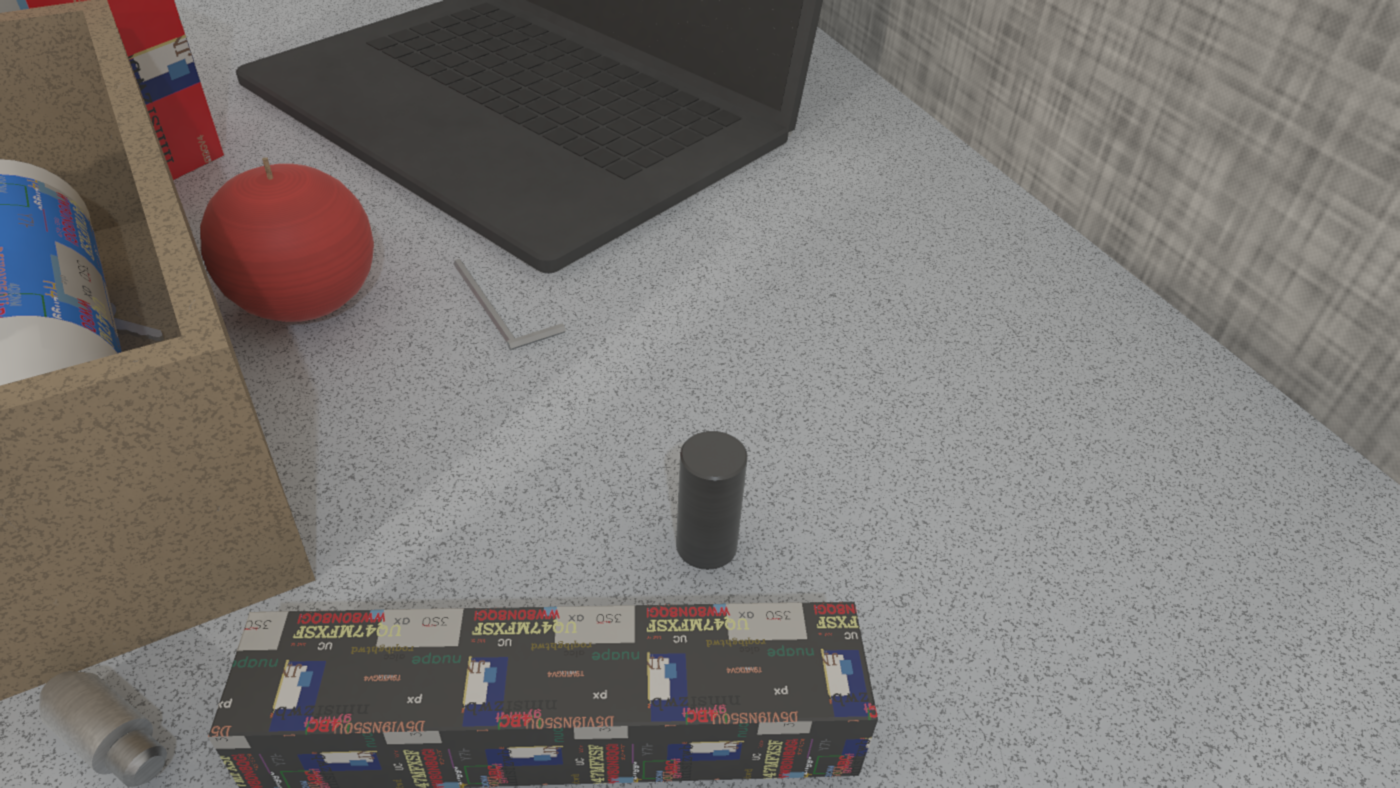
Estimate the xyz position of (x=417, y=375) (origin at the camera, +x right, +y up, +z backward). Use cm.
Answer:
(-13.6, 0.9, -46.9)

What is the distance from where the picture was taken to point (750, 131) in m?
0.637

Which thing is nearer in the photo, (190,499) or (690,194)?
(190,499)

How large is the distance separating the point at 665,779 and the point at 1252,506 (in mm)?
289

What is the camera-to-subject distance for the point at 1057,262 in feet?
1.851

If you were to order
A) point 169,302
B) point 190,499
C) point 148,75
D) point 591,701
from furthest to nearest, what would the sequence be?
point 148,75, point 169,302, point 190,499, point 591,701

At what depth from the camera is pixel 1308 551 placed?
0.415 meters

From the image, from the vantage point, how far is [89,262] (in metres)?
0.436

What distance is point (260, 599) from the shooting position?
1.221ft

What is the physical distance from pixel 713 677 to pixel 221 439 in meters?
0.178

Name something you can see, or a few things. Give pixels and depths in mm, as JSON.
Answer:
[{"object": "cylinder", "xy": [710, 499], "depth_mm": 363}, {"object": "laptop", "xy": [553, 107], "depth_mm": 647}]

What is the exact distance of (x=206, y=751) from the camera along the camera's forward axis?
12.95 inches

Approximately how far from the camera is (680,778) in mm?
326

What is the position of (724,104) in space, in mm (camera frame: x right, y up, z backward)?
(17, 197, -663)

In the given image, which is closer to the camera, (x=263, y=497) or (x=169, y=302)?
(x=263, y=497)

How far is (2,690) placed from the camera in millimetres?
336

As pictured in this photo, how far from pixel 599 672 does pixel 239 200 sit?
28.7 cm

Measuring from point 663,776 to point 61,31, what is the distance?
451 mm
